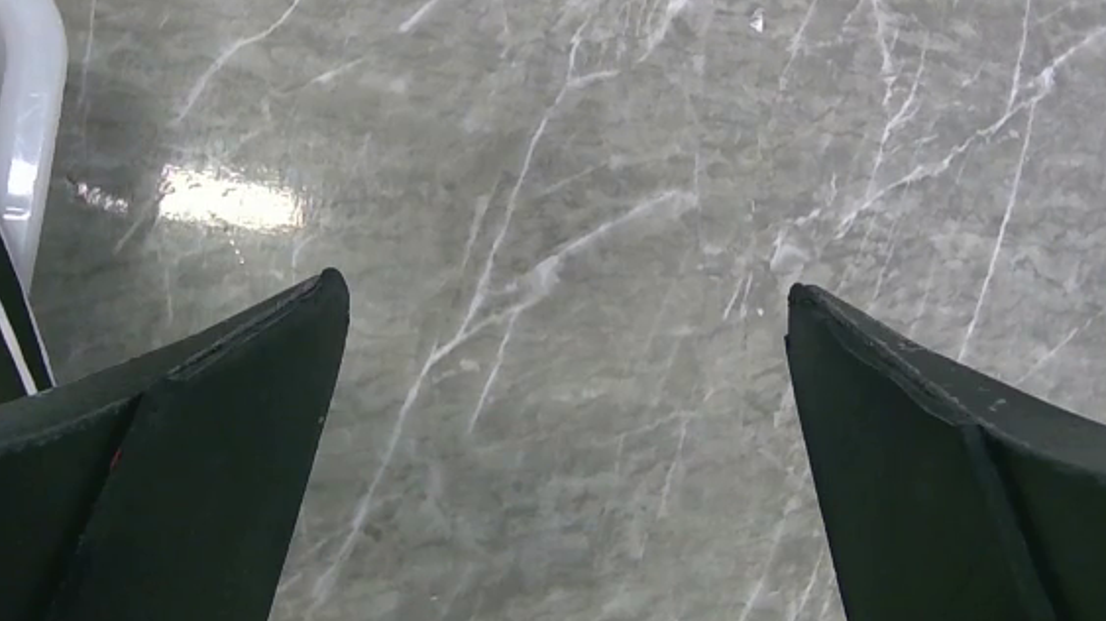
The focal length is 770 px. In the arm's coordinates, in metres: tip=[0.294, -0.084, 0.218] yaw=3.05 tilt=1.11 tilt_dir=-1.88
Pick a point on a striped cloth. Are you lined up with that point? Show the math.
Striped cloth: at (10, 368)
Going straight down, the gripper lands at: (393, 320)
Offset right in the image ≈ -0.110 m
Offset up in the image ≈ -0.018 m
Image right, in the arm's axes = (cos(yaw), sin(yaw)) = (cos(3.05), sin(3.05)) = (-0.996, 0.091)
Image up, in the arm's axes = (-sin(yaw), cos(yaw)) = (-0.091, -0.996)
Move = offset right * image right + offset up * image up = -0.110 * (-0.996, 0.091) + (-0.018) * (-0.091, -0.996) = (0.111, 0.008) m
Goal = tip + move = (0.294, -0.084) + (0.111, 0.008) = (0.405, -0.076) m
Distance to move = sqrt(0.111^2 + 0.008^2) = 0.111 m
Lined up (within 0.02 m)? 0.111 >= 0.02, so no
